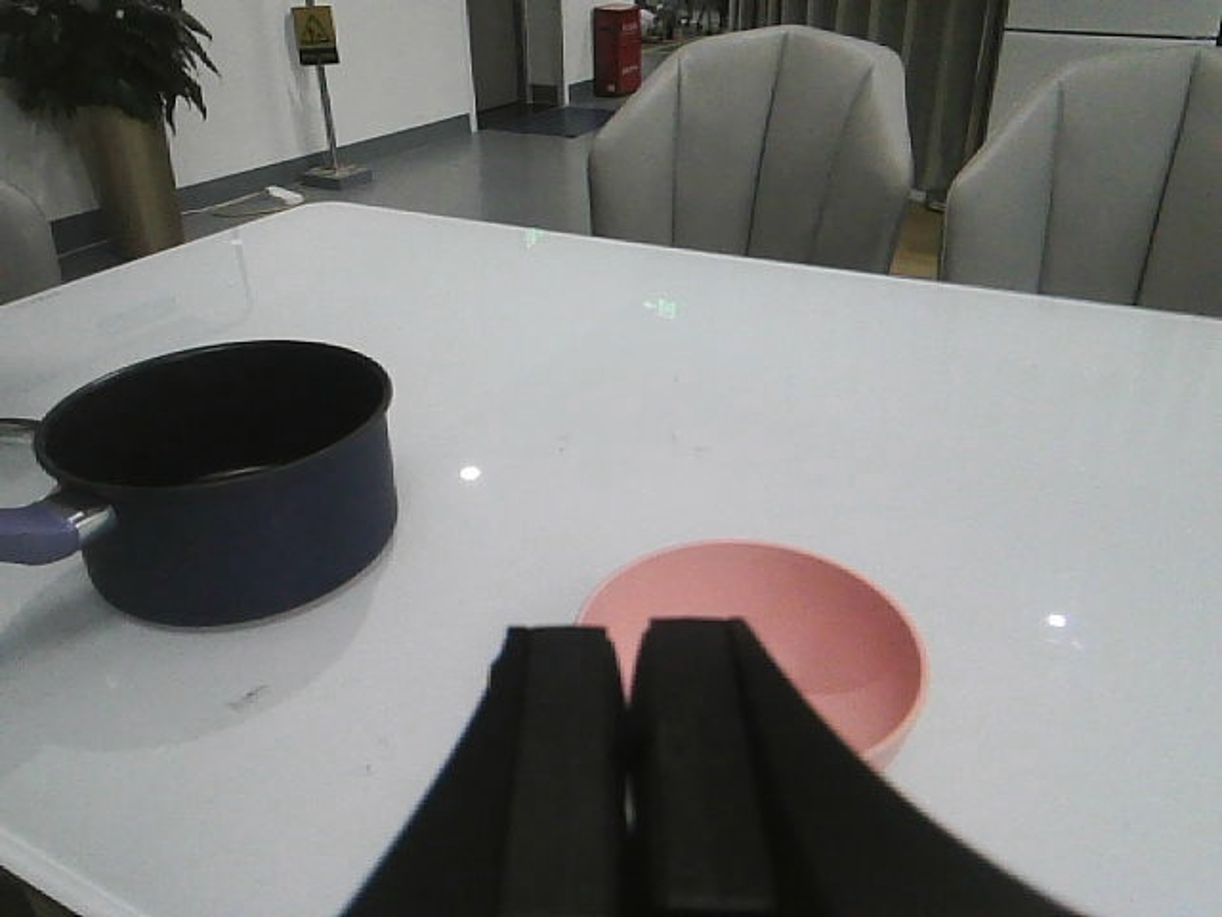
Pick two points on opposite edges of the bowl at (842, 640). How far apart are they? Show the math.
Physical size ≈ 13.2 cm
Opposite edges: (602, 583), (924, 685)
Size in pixels = √((924 − 602)² + (685 − 583)²) = 338 px
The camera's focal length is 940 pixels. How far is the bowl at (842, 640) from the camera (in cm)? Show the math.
Distance = focal length × physical size / size in pixels = 940 × 13.2 / 338 = 36.7 cm
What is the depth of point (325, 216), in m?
1.122
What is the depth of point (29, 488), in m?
0.582
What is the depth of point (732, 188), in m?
1.444
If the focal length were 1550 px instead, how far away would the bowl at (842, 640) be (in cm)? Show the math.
Distance = focal length × physical size / size in pixels = 1550 × 13.2 / 338 = 60.5 cm
